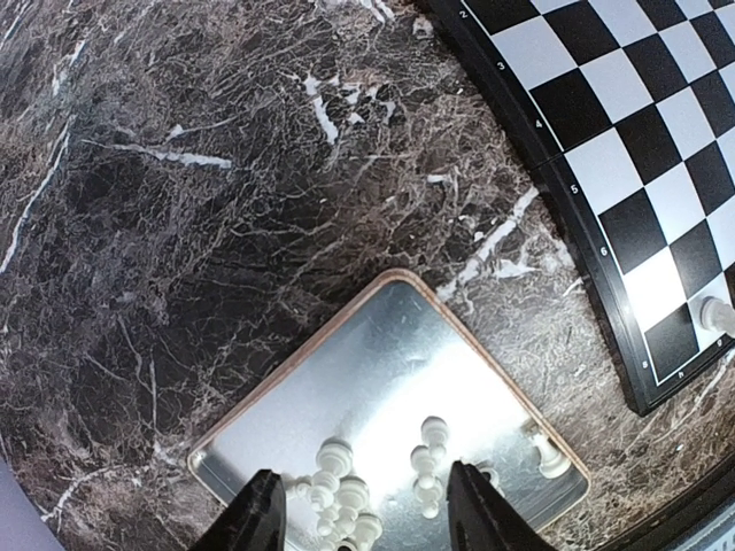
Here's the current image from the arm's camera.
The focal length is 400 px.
With the gripper as reference, the metal tray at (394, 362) sits to the right.
To line up with the board at (611, 94), the gripper must shift right.
The picture puts the metal tray at a depth of 187 millimeters.
Measured along the approach axis, the fingertips are short of the board at (611, 94) by 108 millimeters.
